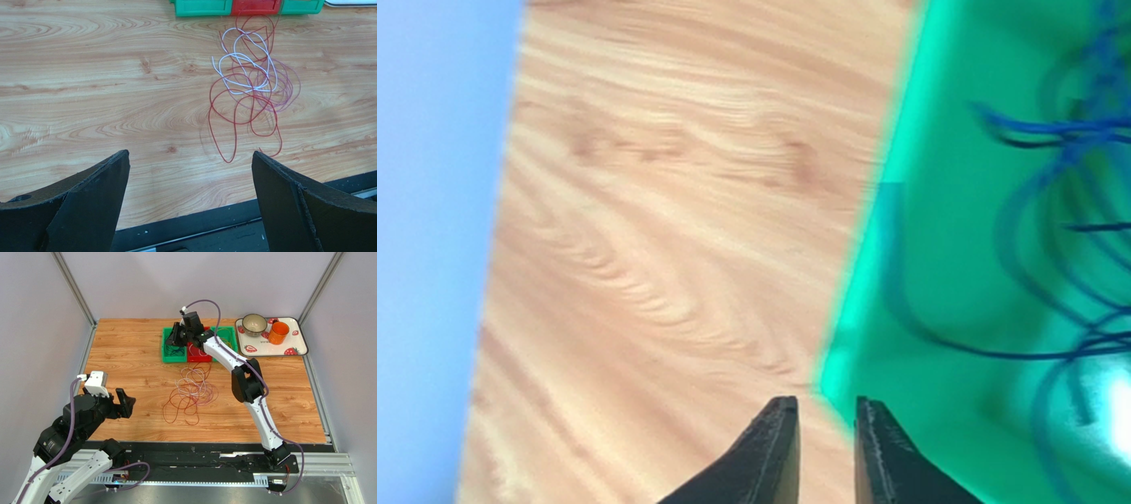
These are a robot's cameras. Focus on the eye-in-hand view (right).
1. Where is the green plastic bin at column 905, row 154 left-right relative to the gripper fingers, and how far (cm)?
right by 1.9 cm
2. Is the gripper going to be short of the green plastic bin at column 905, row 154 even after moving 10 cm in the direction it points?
nope
